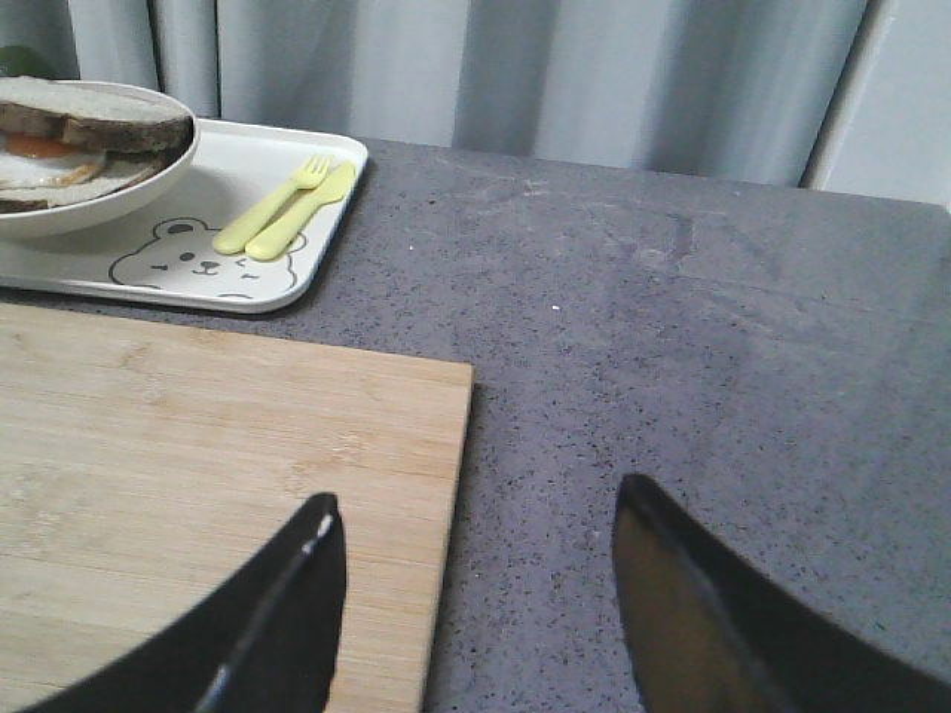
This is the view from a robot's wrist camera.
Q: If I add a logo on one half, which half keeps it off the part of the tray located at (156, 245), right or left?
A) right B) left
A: A
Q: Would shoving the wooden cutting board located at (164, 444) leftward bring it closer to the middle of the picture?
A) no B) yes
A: A
